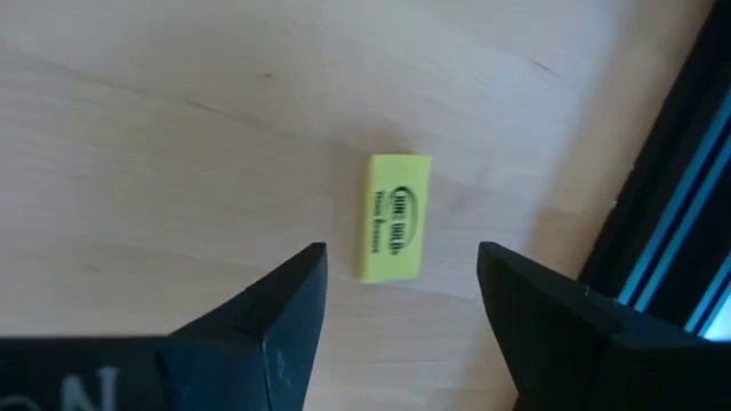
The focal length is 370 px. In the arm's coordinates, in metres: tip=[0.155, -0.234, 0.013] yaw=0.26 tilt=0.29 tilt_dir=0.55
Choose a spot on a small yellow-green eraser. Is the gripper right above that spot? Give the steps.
Small yellow-green eraser: at (396, 184)
Going straight down, the gripper lands at: (372, 240)
Gap right in the picture ≈ 0.008 m
Gap up in the picture ≈ 0.020 m
Picture right, in the arm's axes = (cos(yaw), sin(yaw)) = (cos(0.26), sin(0.26)) = (0.966, 0.257)
Picture up, in the arm's axes = (-sin(yaw), cos(yaw)) = (-0.257, 0.966)
Move = gap right × picture right + gap up × picture up = 0.008 × (0.966, 0.257) + 0.020 × (-0.257, 0.966) = (0.003, 0.021) m
Target = tip + move = (0.155, -0.234) + (0.003, 0.021) = (0.158, -0.213) m
Length of the move = √(0.003² + 0.021²) = 0.021 m
Lined up (within 0.02 m)? 0.021 ≥ 0.02, so no
